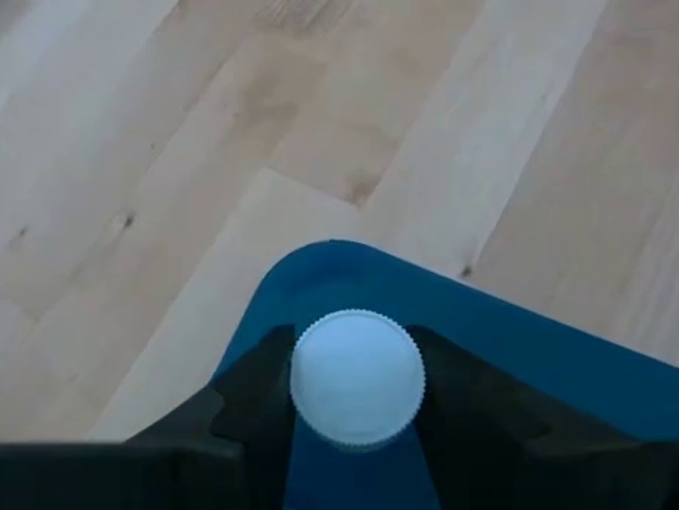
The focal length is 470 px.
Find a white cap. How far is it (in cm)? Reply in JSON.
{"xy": [356, 368], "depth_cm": 8.6}
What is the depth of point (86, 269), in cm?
19.4
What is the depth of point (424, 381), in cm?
8.8
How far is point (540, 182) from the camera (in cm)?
17.4
